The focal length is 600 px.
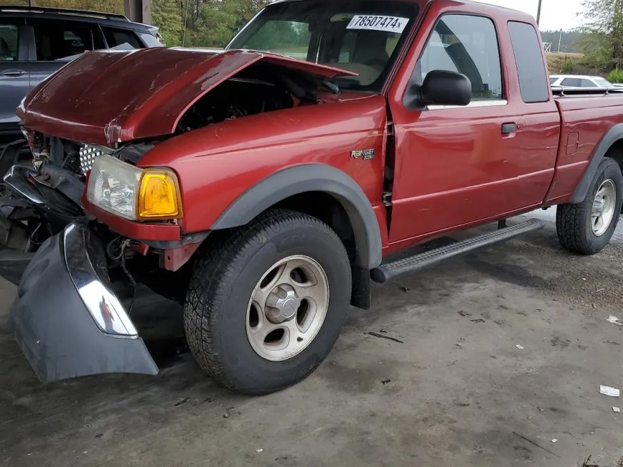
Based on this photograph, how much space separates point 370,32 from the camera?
341 centimetres

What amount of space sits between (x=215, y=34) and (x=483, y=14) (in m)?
29.8

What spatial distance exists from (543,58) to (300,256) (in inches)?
106

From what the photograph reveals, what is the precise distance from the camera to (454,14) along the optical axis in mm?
3492

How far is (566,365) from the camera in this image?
10.9ft

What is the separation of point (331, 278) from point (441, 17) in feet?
5.48

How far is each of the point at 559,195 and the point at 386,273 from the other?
82.5 inches

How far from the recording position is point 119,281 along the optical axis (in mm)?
2780

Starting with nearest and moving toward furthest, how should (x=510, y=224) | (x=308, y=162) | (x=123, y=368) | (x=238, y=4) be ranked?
(x=123, y=368)
(x=308, y=162)
(x=510, y=224)
(x=238, y=4)

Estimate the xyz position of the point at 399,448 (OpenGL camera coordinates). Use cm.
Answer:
(37, -90, -254)

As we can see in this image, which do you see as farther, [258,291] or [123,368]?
[258,291]

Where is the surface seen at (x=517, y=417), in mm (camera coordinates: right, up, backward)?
(955, -850, -2800)

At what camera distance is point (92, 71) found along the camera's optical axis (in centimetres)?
316

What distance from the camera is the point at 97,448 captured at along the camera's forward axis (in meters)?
2.48

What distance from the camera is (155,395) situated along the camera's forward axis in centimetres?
289

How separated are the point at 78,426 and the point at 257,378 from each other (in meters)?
0.78

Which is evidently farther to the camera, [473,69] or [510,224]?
[510,224]

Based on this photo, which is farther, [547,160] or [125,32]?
[125,32]

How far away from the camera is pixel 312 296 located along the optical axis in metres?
2.98

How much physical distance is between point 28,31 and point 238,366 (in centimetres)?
677

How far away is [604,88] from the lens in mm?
5221

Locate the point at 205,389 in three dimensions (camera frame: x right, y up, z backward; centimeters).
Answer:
(-51, -75, -294)

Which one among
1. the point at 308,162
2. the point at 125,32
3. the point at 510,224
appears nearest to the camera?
the point at 308,162
